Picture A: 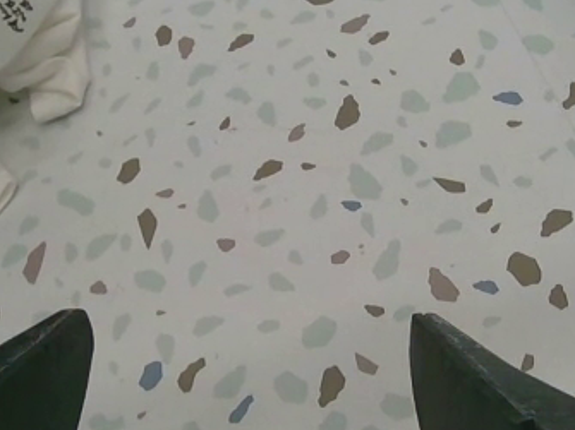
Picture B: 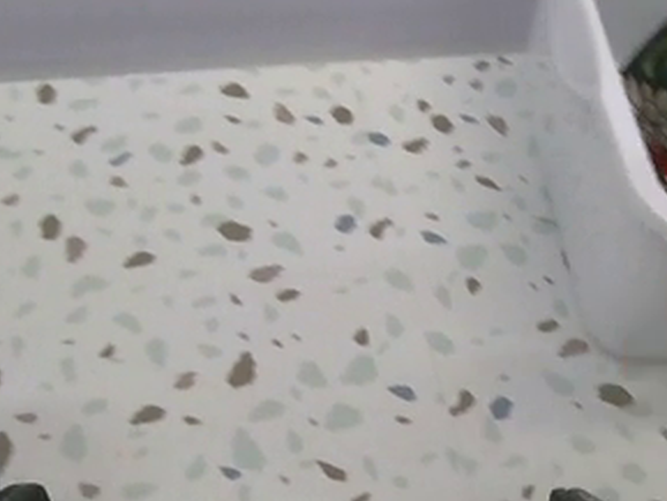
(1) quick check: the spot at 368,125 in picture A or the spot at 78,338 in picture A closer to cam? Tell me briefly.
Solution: The spot at 78,338 in picture A is closer.
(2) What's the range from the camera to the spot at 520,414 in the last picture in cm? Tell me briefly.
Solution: Roughly 50.5 cm from the viewpoint.
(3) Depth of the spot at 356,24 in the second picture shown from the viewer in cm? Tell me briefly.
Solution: 69.4 cm or so.
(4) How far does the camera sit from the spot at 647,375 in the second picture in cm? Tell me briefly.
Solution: About 53.1 cm from the camera.
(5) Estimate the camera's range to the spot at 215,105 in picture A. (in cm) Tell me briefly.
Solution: About 42.8 cm.
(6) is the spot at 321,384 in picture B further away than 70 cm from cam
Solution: No.
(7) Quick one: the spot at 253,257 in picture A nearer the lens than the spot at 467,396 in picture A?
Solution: No.
